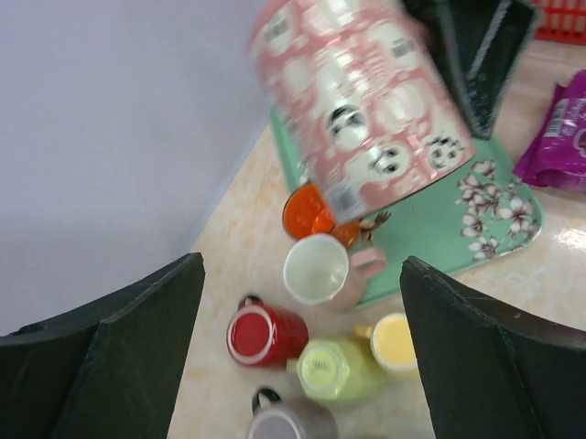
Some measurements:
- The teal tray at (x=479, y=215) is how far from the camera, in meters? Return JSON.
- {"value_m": 0.463}
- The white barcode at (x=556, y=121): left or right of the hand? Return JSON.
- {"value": "right"}
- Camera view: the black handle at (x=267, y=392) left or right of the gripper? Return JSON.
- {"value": "left"}
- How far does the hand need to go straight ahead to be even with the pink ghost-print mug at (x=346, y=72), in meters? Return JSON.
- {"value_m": 0.080}
